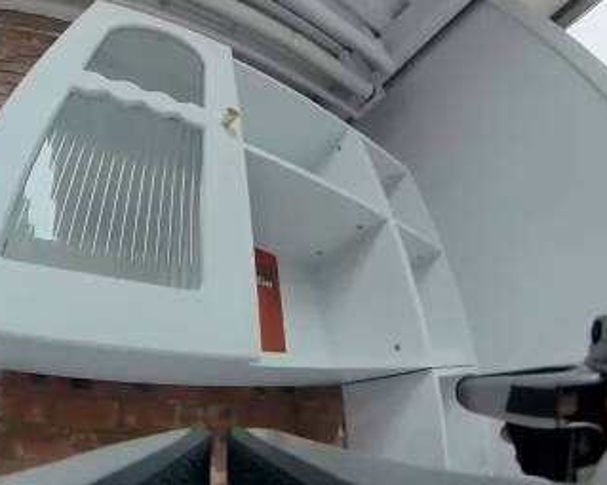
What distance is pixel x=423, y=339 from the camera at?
53.5 centimeters or so.
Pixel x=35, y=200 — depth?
Approximately 18.0 centimeters.
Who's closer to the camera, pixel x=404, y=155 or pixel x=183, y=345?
Pixel x=183, y=345 sits closer.
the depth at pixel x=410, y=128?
Looks like 150.7 centimeters.
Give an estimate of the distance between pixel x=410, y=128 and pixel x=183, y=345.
160.2 centimeters or so.
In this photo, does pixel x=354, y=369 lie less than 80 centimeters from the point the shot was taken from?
Yes
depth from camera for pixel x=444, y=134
135.3 centimeters or so.
